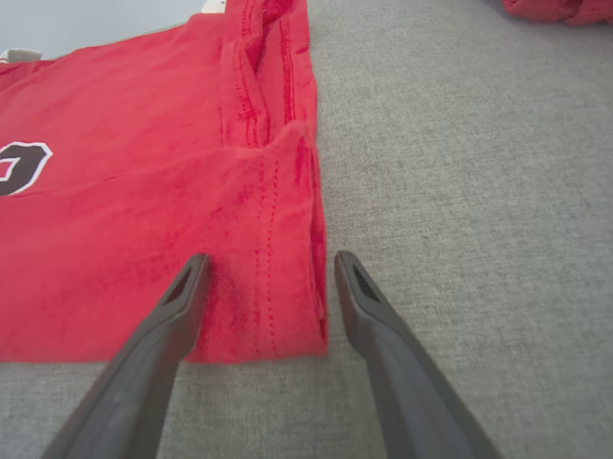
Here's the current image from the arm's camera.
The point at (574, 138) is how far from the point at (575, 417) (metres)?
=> 0.107 m
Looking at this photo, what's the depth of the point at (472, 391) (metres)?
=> 0.085 m
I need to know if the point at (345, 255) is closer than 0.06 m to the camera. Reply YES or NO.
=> NO
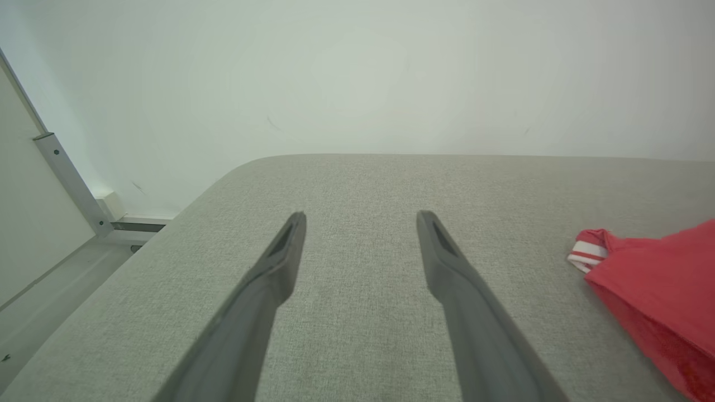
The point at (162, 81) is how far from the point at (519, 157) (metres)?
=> 0.785 m
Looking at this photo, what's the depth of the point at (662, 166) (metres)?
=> 0.391 m
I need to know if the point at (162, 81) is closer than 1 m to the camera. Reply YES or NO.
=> YES
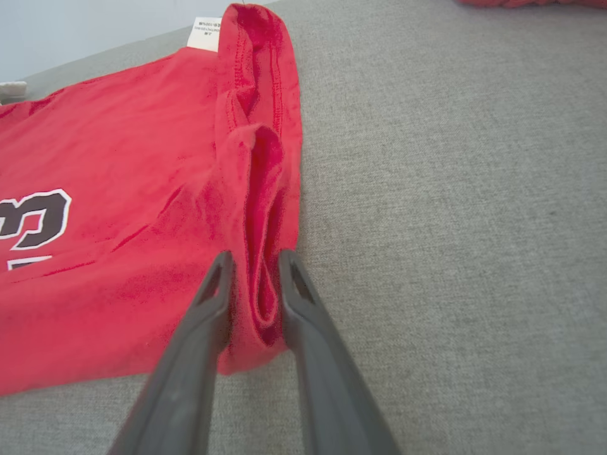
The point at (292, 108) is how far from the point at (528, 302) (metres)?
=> 0.152 m
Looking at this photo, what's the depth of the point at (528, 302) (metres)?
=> 0.121 m
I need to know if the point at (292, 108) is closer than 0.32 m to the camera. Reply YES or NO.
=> YES
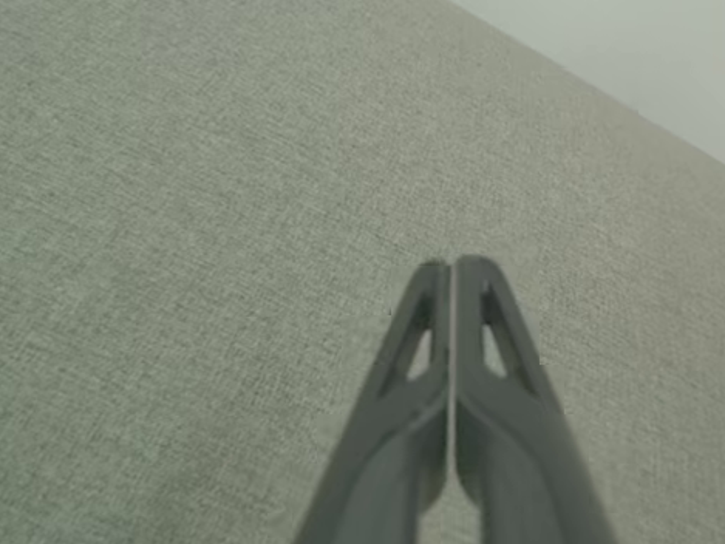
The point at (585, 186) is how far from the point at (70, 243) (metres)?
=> 0.217 m
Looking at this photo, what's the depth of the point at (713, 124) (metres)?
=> 0.620 m
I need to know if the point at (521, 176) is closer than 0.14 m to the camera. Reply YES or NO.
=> NO
